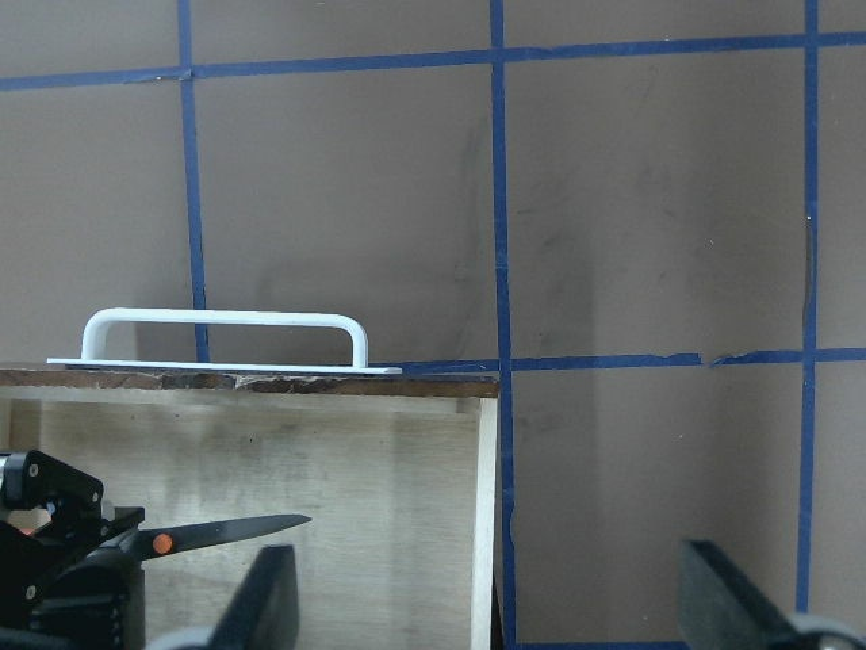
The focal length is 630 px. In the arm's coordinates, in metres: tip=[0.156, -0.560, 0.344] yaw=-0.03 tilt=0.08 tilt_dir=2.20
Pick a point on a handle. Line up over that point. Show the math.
Handle: at (103, 318)
Going straight down, the gripper lands at: (474, 420)
Error right in the picture: about -0.208 m
Error up in the picture: about 0.058 m
Picture right, in the arm's axes = (cos(yaw), sin(yaw)) = (cos(-0.03), sin(-0.03)) = (1.000, -0.030)
Picture up, in the arm's axes = (-sin(yaw), cos(yaw)) = (0.030, 1.000)
Move = error right * picture right + error up * picture up = -0.208 * (1.000, -0.030) + 0.058 * (0.030, 1.000) = (-0.206, 0.064) m
Target = tip + move = (0.156, -0.560) + (-0.206, 0.064) = (-0.050, -0.496) m
Length of the move = sqrt((-0.206)^2 + 0.064^2) = 0.216 m
Lined up before moving (within 0.02 m)? 0.216 >= 0.02, so no
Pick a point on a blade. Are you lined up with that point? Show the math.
Blade: at (157, 542)
Going straight down, the gripper lands at: (474, 420)
Error right in the picture: about -0.164 m
Error up in the picture: about -0.057 m
Picture right, in the arm's axes = (cos(yaw), sin(yaw)) = (cos(-0.03), sin(-0.03)) = (1.000, -0.030)
Picture up, in the arm's axes = (-sin(yaw), cos(yaw)) = (0.030, 1.000)
Move = error right * picture right + error up * picture up = -0.164 * (1.000, -0.030) + (-0.057) * (0.030, 1.000) = (-0.166, -0.052) m
Target = tip + move = (0.156, -0.560) + (-0.166, -0.052) = (-0.010, -0.612) m
Length of the move = sqrt((-0.166)^2 + (-0.052)^2) = 0.174 m
Lined up (within 0.02 m)? 0.174 >= 0.02, so no
